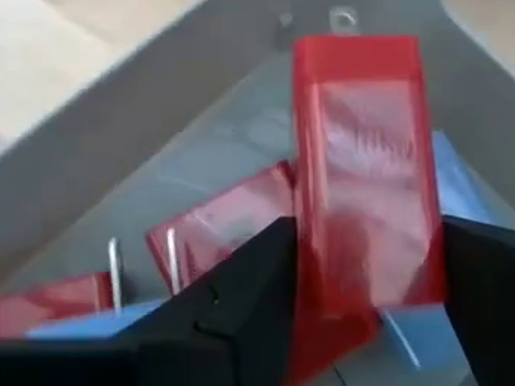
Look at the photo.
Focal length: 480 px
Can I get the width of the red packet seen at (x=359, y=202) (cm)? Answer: 2.8 cm
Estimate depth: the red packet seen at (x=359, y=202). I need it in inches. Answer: 3.7 in
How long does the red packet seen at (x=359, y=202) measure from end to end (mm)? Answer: 57 mm
